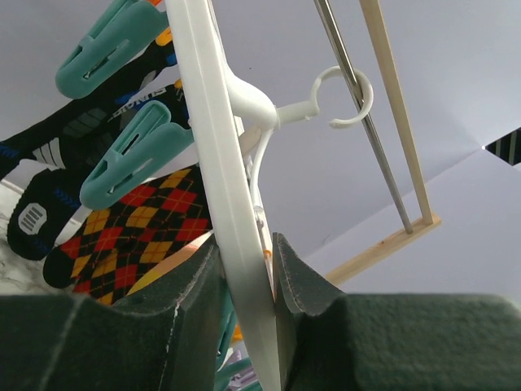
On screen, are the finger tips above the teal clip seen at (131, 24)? no
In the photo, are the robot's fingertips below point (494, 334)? no
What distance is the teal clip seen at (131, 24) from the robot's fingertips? about 5.6 inches
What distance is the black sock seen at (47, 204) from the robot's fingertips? about 16.2 inches
